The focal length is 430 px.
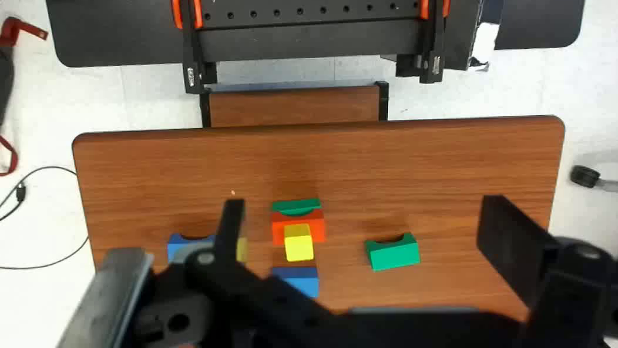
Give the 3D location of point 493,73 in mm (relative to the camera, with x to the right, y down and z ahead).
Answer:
(513, -281, 1216)

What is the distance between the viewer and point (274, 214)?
510 mm

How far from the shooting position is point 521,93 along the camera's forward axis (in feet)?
4.070

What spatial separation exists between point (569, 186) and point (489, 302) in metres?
0.930

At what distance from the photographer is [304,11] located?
0.483 metres

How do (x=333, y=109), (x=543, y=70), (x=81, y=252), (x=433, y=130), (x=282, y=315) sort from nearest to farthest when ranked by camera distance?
1. (x=282, y=315)
2. (x=433, y=130)
3. (x=333, y=109)
4. (x=543, y=70)
5. (x=81, y=252)

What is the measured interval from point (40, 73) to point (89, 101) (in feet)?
0.498

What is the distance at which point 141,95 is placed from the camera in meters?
1.240

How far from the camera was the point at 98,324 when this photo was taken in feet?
0.287

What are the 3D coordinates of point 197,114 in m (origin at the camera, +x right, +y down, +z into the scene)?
(-0.333, -0.176, 1.264)

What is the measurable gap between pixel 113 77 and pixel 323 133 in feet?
3.086

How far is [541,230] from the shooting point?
0.133m

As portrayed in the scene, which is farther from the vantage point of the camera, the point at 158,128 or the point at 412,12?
the point at 158,128

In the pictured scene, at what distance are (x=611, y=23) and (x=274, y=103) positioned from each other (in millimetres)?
927

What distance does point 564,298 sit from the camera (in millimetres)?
93

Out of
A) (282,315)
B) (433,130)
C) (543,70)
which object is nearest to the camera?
(282,315)

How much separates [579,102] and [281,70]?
85.0 centimetres

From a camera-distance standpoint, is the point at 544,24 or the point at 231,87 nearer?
the point at 544,24

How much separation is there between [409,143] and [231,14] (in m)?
0.258

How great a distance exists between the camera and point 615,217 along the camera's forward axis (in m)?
1.399

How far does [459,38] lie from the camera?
1.543 ft

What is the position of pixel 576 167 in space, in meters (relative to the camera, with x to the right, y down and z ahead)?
(0.797, -0.021, 1.320)

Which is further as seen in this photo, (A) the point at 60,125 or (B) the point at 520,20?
(A) the point at 60,125
